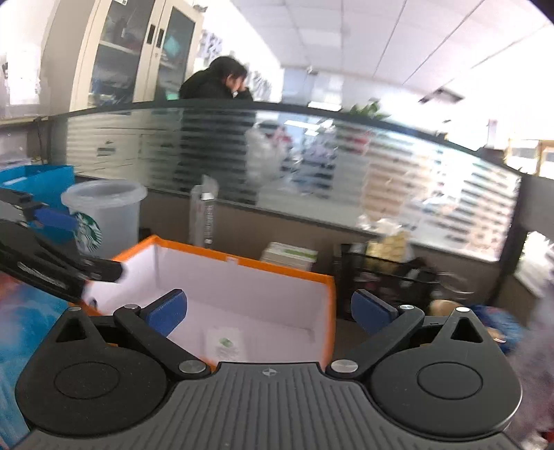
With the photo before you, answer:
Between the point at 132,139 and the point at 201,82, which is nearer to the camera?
the point at 132,139

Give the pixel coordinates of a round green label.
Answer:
(225, 342)

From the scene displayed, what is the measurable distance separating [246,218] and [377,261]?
27.7 centimetres

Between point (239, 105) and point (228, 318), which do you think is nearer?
point (228, 318)

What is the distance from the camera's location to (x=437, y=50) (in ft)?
6.71

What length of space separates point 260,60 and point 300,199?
12.131ft

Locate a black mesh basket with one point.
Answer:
(384,277)

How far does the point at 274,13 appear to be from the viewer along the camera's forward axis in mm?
2231

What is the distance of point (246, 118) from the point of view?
0.48 meters

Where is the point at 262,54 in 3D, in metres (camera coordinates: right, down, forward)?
(-0.063, -2.649, 3.253)

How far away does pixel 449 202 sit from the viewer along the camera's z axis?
1.361 ft

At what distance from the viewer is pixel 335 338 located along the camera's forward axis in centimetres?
37.6

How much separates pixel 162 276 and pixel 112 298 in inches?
4.47

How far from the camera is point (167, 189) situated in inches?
23.04

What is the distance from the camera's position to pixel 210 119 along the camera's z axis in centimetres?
50.6

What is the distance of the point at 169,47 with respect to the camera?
3.417ft

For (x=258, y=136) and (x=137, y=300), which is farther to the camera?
(x=258, y=136)

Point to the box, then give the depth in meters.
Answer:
[242,263], 0.370 meters

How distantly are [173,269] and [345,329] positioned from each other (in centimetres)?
30.4

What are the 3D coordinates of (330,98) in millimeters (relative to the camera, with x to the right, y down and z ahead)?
(1200, -2496, 4352)
